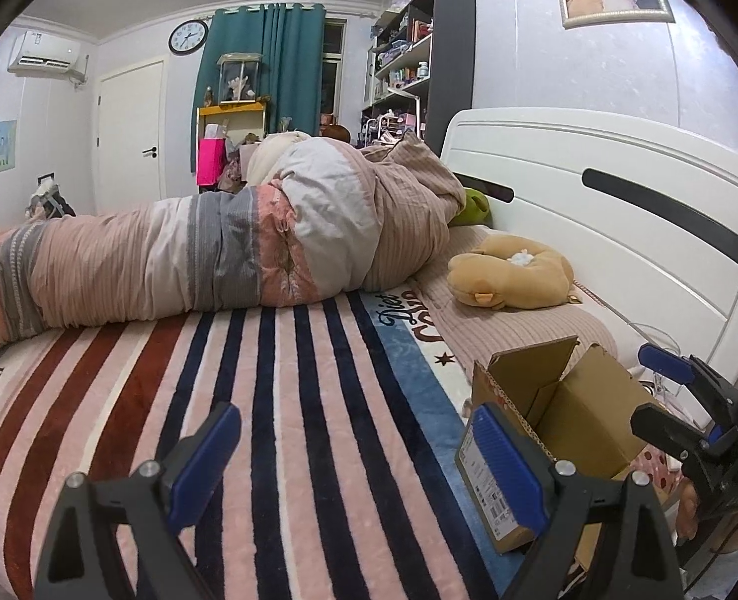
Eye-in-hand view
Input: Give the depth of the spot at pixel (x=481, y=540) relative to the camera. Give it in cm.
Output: About 24.1cm from the camera.
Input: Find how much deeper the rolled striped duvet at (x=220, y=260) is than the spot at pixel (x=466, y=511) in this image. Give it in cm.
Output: Approximately 26.6cm.
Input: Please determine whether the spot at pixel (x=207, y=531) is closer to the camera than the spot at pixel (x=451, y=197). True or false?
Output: true
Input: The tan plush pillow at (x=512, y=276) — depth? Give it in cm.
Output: Maybe 53.7cm.
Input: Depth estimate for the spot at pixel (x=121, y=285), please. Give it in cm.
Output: Roughly 45.3cm.
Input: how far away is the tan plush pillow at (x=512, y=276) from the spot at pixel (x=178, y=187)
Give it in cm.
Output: Roughly 305.1cm in a straight line.
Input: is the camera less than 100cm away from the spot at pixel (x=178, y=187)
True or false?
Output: false
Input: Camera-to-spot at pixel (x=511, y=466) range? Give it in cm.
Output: Looks like 7.4cm.
